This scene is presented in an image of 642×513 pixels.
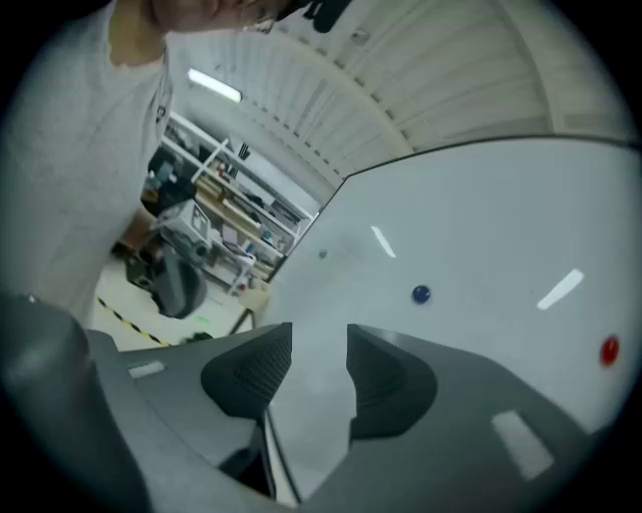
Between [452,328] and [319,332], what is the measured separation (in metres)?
0.249

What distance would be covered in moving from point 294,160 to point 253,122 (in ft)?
3.134

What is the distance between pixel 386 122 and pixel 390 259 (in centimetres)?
169.9

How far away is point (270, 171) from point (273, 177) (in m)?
0.137

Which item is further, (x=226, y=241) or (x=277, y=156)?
(x=277, y=156)

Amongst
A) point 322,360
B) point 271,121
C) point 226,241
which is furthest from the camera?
point 271,121

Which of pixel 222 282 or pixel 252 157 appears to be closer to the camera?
pixel 222 282

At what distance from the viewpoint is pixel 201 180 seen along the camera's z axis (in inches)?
58.47

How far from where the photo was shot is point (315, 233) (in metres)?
0.642

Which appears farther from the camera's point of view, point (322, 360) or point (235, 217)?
point (235, 217)

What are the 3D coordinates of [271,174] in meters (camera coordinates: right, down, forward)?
(-0.996, -1.591, 2.716)

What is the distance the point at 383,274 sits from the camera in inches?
11.16

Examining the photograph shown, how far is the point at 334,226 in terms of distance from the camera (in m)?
0.550

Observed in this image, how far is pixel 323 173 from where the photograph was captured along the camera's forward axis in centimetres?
241.0

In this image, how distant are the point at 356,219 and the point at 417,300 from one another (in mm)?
322

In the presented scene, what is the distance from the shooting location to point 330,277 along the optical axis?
0.397 metres

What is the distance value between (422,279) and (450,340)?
0.339 ft

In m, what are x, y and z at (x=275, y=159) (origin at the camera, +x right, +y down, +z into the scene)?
(-0.765, -1.575, 2.205)

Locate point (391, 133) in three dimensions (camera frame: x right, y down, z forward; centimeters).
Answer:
(73.9, -128.3, 126.3)

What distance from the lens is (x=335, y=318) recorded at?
0.304m

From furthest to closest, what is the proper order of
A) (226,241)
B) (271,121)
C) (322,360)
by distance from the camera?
(271,121)
(226,241)
(322,360)

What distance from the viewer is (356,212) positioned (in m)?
0.495

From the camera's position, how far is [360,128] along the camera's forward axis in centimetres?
139.8
